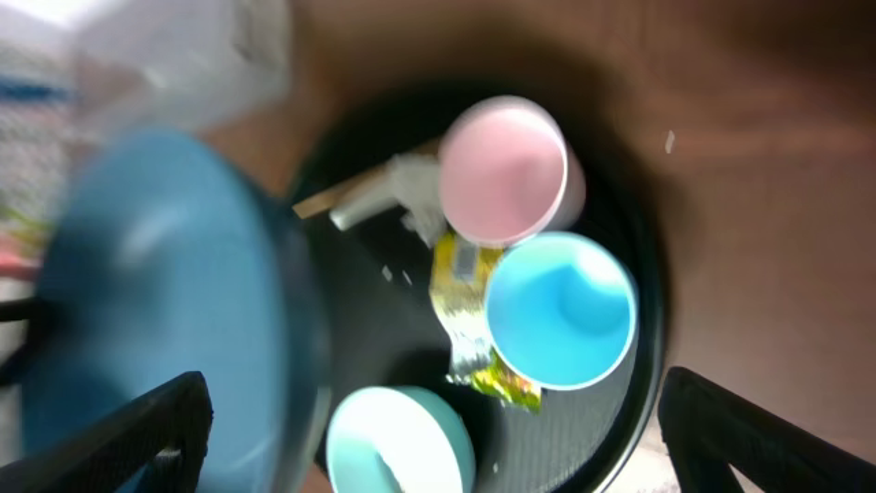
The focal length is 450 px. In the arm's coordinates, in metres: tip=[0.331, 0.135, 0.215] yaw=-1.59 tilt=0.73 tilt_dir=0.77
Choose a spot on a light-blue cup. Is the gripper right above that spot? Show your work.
Light-blue cup: pixel (561, 289)
Where the gripper would land: (620, 318)
Error right in the image ≈ -0.037 m
Error up in the image ≈ 0.017 m
Image right, in the arm's axes = (cos(yaw), sin(yaw)) = (cos(-1.59), sin(-1.59)) = (-0.019, -1.000)
Image up, in the arm's axes = (-sin(yaw), cos(yaw)) = (1.000, -0.019)
Move = error right * image right + error up * image up = -0.037 * (-0.019, -1.000) + 0.017 * (1.000, -0.019) = (0.018, 0.037) m
New position = tip + move = (0.331, 0.135) + (0.018, 0.037) = (0.349, 0.172) m
Length of the move = sqrt(0.018^2 + 0.037^2) = 0.041 m
Lined up (within 0.02 m)? 0.041 >= 0.02, so no
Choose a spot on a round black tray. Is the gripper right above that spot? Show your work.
Round black tray: pixel (557, 451)
Where the gripper would land: (620, 318)
Error right in the image ≈ -0.043 m
Error up in the image ≈ -0.093 m
Image right, in the arm's axes = (cos(yaw), sin(yaw)) = (cos(-1.59), sin(-1.59)) = (-0.019, -1.000)
Image up, in the arm's axes = (-sin(yaw), cos(yaw)) = (1.000, -0.019)
Move = error right * image right + error up * image up = -0.043 * (-0.019, -1.000) + (-0.093) * (1.000, -0.019) = (-0.092, 0.045) m
New position = tip + move = (0.331, 0.135) + (-0.092, 0.045) = (0.239, 0.180) m
Length of the move = sqrt((-0.092)^2 + 0.045^2) = 0.102 m
Lined up (within 0.02 m)? 0.102 >= 0.02, so no
